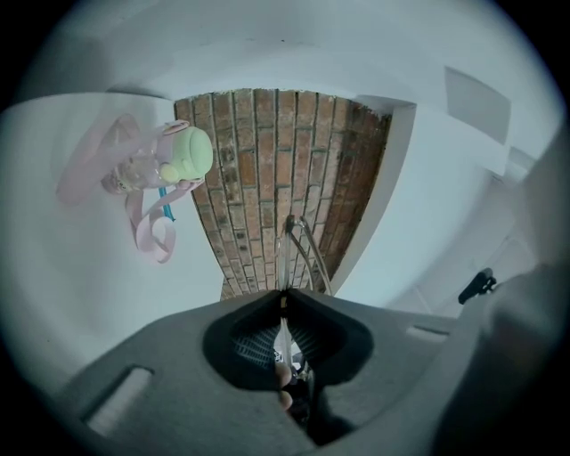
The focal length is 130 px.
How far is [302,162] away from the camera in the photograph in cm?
42.9

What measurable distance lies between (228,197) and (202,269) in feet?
1.010

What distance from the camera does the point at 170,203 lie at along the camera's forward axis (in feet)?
0.999

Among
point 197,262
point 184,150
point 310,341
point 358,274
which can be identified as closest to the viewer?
point 310,341

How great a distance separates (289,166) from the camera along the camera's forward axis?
43.0cm

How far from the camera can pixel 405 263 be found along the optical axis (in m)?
0.724

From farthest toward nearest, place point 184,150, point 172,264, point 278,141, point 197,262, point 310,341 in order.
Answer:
1. point 197,262
2. point 278,141
3. point 172,264
4. point 184,150
5. point 310,341

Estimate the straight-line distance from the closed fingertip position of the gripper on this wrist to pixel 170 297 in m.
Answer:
0.378

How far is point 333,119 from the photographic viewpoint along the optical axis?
0.356 metres

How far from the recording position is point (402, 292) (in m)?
1.190

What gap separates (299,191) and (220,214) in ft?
1.032

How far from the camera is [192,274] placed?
0.404 meters

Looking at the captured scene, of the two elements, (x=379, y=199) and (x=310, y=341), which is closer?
(x=310, y=341)

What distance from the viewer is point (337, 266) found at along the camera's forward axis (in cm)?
90.0

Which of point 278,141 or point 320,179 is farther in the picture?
point 320,179

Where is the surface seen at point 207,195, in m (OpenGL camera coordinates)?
(-0.271, 0.111, -0.435)

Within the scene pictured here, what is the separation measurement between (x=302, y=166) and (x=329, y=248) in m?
0.500

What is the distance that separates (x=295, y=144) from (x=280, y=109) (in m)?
0.119

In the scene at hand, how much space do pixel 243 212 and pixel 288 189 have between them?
190 millimetres

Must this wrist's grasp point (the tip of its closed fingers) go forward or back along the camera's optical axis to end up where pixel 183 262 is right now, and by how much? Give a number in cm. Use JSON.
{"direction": "forward", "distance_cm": 24.5}

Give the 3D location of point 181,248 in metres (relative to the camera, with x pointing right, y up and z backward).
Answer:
(-0.318, -0.066, -0.353)

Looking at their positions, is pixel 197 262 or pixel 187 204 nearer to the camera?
pixel 187 204

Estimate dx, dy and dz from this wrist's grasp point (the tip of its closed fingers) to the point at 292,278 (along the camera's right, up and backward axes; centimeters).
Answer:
(4.8, -30.6, -79.1)

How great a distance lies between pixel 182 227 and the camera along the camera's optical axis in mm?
363

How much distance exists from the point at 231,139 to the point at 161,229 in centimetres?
31.7

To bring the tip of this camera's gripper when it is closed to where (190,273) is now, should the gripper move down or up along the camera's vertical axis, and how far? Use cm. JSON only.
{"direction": "down", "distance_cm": 10.6}

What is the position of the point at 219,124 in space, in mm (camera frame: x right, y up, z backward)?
(-191, 302, -317)
